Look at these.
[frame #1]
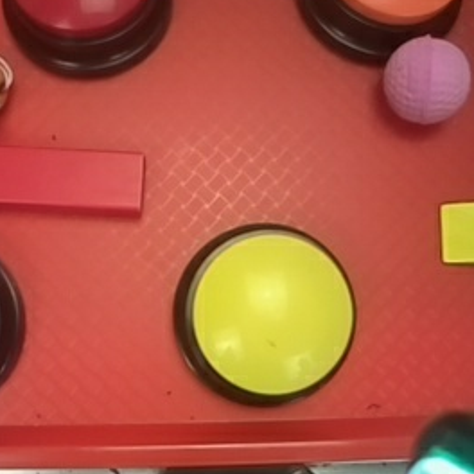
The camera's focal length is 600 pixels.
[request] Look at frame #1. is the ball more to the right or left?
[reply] Right
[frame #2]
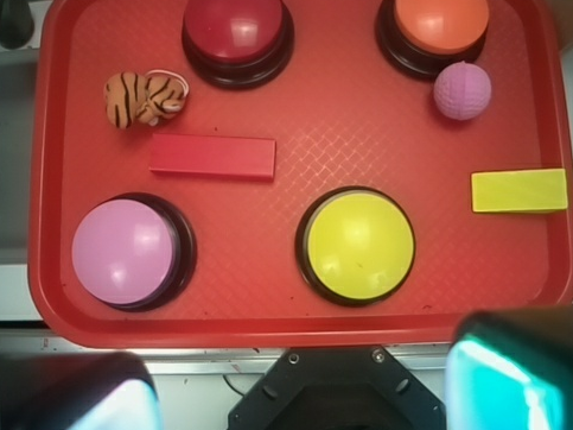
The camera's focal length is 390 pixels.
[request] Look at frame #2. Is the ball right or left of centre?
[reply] Right
